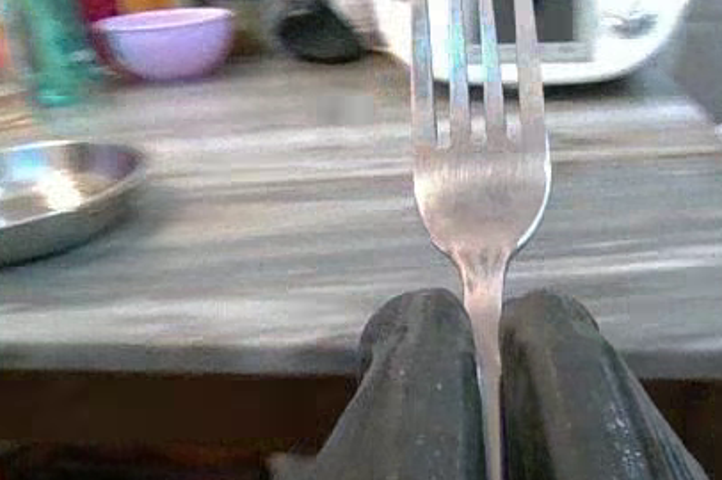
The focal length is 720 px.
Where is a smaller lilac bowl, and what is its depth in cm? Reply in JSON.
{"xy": [178, 41], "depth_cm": 75.1}
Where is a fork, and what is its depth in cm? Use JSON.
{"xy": [479, 187], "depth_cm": 12.3}
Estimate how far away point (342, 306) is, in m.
0.33
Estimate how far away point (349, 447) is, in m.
0.07
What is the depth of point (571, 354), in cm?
7.7
